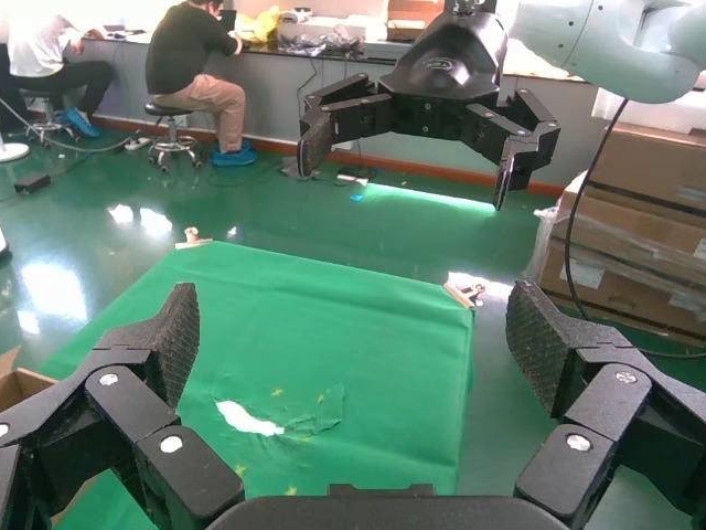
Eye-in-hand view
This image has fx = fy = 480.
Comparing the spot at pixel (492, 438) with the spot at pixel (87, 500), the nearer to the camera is the spot at pixel (87, 500).
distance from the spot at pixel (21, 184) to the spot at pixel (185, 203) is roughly 1.08 m
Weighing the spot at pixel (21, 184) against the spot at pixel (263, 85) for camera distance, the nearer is the spot at pixel (21, 184).
